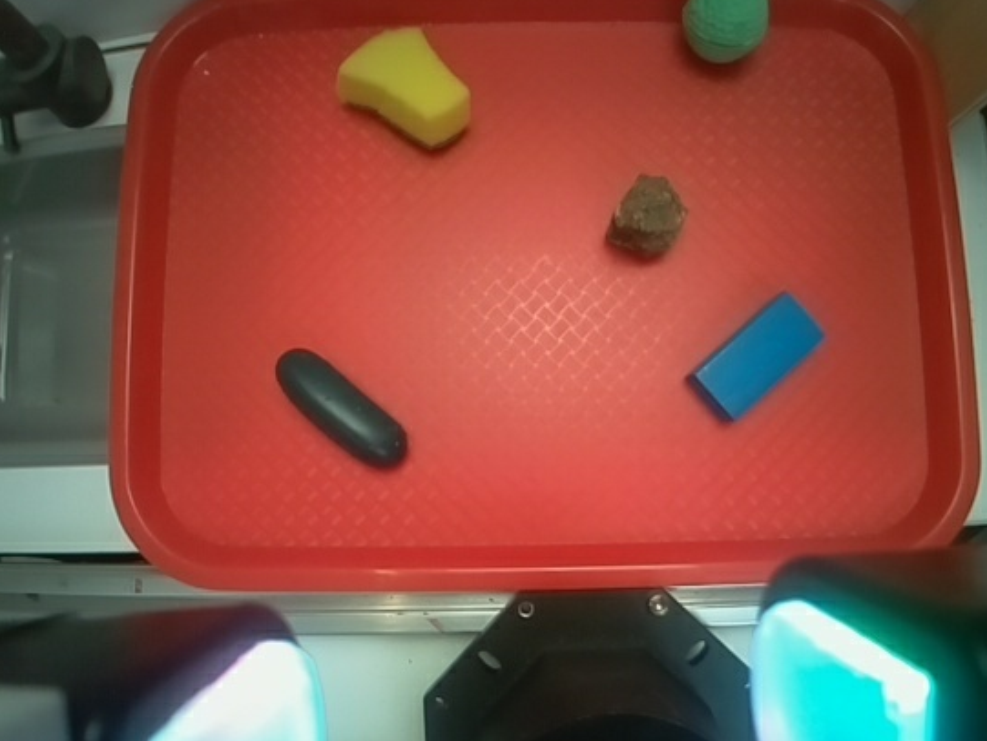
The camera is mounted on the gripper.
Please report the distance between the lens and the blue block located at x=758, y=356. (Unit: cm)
27.4 centimetres, roughly.
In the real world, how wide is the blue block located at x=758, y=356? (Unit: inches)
I'd estimate 1.2 inches.
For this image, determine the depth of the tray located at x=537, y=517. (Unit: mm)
280 millimetres, roughly.
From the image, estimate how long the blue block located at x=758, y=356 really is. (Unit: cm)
That's around 6.5 centimetres.
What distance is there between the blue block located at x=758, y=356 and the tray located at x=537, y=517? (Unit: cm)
It comes to 12.5 centimetres.
